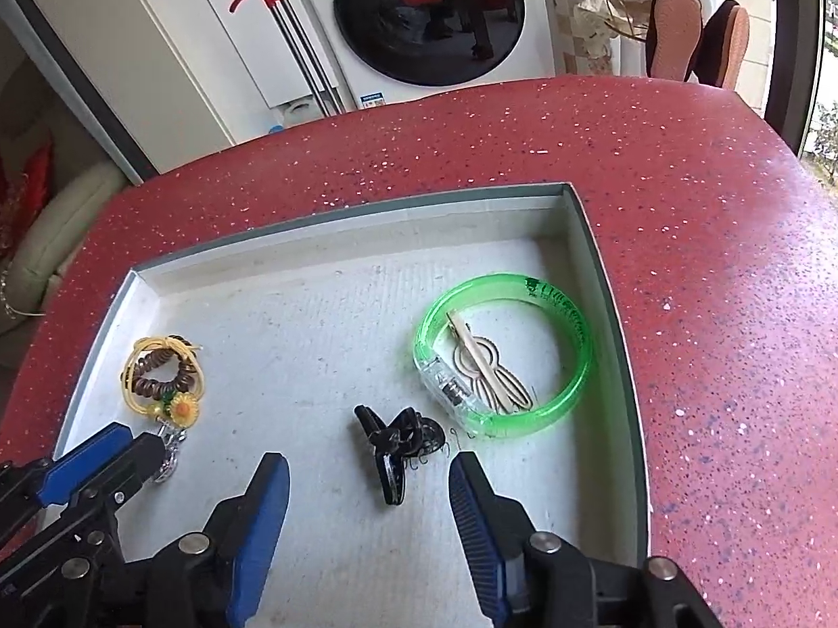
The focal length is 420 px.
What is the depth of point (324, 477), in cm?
17.3
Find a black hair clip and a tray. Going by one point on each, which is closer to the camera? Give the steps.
Black hair clip: at (413, 433), depth ≈ 15.2 cm
Tray: at (304, 314), depth ≈ 22.6 cm
Compare the depths: 15.2 < 22.6
Closer to the camera: black hair clip
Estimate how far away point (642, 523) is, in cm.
9.8
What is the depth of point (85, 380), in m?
0.225
